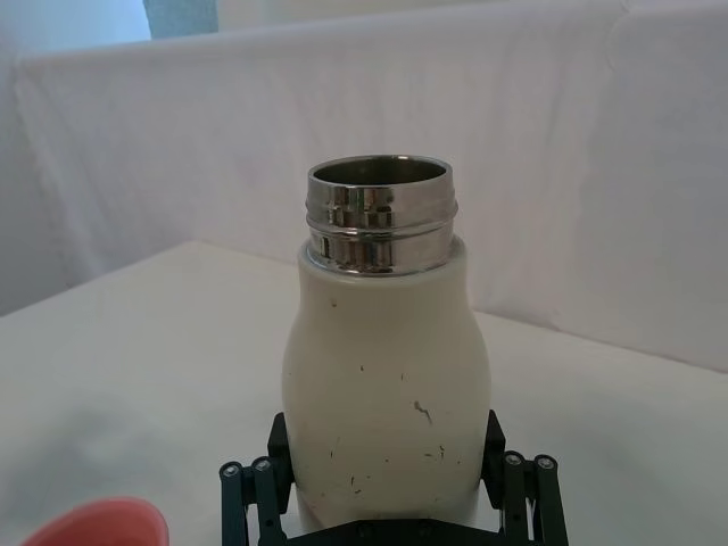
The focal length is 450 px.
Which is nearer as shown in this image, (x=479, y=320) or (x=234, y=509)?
(x=234, y=509)

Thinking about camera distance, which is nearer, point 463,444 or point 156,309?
point 463,444

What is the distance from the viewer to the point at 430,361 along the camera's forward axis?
0.124 meters

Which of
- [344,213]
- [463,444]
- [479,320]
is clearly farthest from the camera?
[479,320]

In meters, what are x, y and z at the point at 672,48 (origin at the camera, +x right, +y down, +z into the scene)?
(0.219, -0.166, 0.318)

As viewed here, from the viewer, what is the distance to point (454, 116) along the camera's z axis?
0.424 metres

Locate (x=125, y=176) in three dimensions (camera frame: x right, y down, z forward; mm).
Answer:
(-416, -178, 765)

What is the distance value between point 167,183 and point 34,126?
386mm

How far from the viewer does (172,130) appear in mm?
656

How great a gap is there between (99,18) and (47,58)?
0.220m

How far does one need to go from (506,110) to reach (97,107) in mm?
668

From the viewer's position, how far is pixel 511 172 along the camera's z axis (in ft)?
1.366

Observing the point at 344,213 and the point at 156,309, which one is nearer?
the point at 344,213

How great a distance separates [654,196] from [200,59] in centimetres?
53.9

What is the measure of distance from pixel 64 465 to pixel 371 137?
1.319 feet

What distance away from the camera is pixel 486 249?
46.4cm

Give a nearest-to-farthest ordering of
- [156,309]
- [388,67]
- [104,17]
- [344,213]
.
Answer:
[344,213] → [388,67] → [156,309] → [104,17]

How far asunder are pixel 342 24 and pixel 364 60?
4.3 cm

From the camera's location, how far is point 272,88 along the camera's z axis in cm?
52.9

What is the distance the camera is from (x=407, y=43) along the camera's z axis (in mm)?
421

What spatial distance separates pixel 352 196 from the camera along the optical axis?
111mm

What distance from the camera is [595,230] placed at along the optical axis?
1.302 ft

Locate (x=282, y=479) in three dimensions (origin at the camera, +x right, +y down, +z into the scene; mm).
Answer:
(-28, 66, 148)
